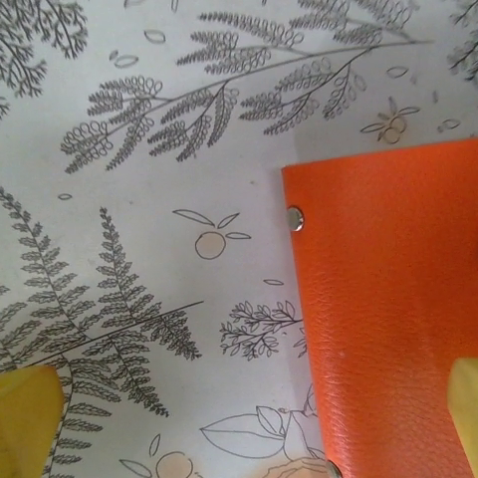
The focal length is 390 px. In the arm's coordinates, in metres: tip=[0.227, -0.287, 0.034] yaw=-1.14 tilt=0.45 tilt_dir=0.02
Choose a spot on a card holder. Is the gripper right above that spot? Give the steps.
Card holder: at (425, 246)
Where the gripper would land: (240, 353)
Error right in the picture ≈ 0.045 m
Error up in the picture ≈ 0.031 m
Picture right, in the arm's axes = (cos(yaw), sin(yaw)) = (cos(-1.14), sin(-1.14)) = (0.418, -0.909)
Picture up, in the arm's axes = (-sin(yaw), cos(yaw)) = (0.909, 0.418)
Move = error right × picture right + error up × picture up = 0.045 × (0.418, -0.909) + 0.031 × (0.909, 0.418) = (0.047, -0.028) m
Goal = tip + move = (0.227, -0.287) + (0.047, -0.028) = (0.274, -0.315) m
Distance to move = √(0.047² + (-0.028)²) = 0.055 m
Lined up (within 0.02 m)? 0.055 ≥ 0.02, so no
